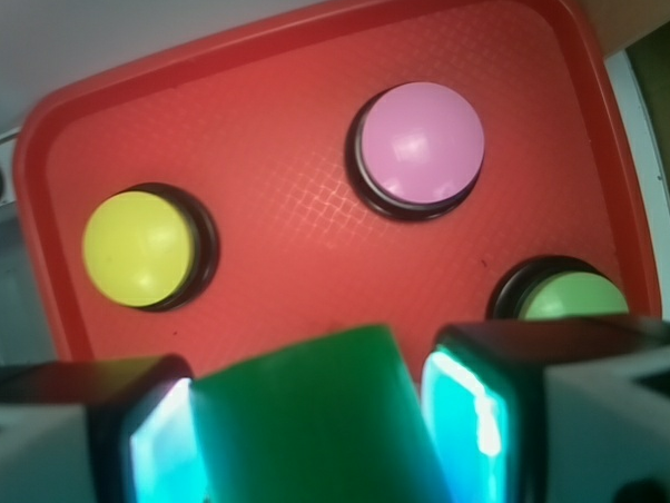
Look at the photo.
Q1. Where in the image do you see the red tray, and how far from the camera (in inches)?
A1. (x=278, y=190), 10 in

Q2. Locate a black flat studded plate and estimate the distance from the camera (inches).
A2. I can't tell, because I don't see any black flat studded plate.

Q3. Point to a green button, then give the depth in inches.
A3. (x=572, y=296), 9 in

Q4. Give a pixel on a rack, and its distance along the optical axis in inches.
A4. I'd need a view that shows the rack, and this one doesn't.

